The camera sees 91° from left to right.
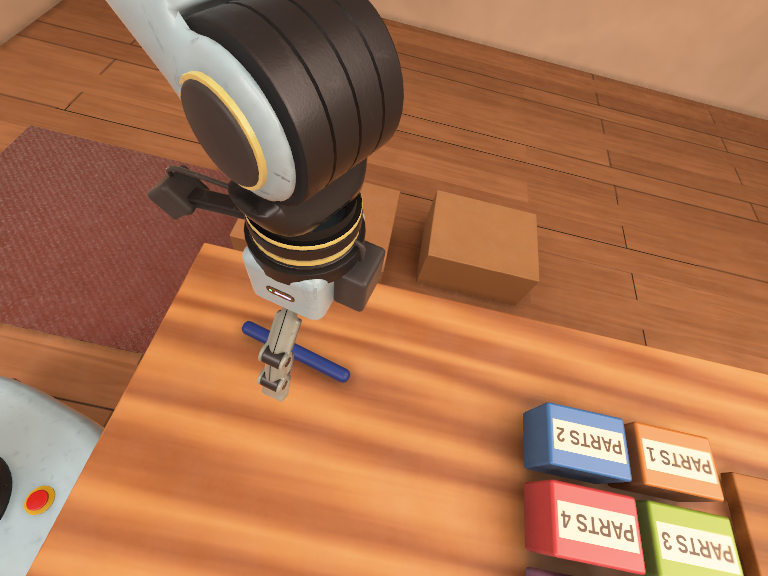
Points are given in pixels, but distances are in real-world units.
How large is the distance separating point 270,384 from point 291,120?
21.4 centimetres

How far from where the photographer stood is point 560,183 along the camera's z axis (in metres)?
1.772

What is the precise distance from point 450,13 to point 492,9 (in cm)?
23.5

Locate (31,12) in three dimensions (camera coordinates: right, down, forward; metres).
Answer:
(-1.625, -1.270, 1.741)

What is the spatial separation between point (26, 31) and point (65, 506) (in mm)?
2392

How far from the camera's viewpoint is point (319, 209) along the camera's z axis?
18.0 cm

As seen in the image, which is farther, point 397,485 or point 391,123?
point 397,485

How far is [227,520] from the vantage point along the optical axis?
306 millimetres

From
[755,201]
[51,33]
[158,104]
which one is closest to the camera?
[158,104]

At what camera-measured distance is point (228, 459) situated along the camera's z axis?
328 millimetres

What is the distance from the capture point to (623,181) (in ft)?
6.078

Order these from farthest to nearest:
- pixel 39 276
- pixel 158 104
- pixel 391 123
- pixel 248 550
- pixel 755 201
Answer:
pixel 755 201, pixel 158 104, pixel 39 276, pixel 248 550, pixel 391 123

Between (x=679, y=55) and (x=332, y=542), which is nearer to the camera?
(x=332, y=542)

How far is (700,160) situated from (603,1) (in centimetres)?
100.1

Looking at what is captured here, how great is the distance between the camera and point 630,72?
228.7 cm

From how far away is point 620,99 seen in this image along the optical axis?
2232 mm

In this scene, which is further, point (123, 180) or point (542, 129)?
point (542, 129)

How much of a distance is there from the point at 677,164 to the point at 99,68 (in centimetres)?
284.8

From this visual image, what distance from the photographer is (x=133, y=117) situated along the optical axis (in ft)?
5.118

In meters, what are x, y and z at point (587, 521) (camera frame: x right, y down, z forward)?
(0.162, 0.186, 0.301)

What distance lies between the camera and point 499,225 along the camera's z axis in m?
1.331

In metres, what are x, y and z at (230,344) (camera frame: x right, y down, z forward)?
(-0.153, 0.056, 0.377)

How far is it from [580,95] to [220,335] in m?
2.510
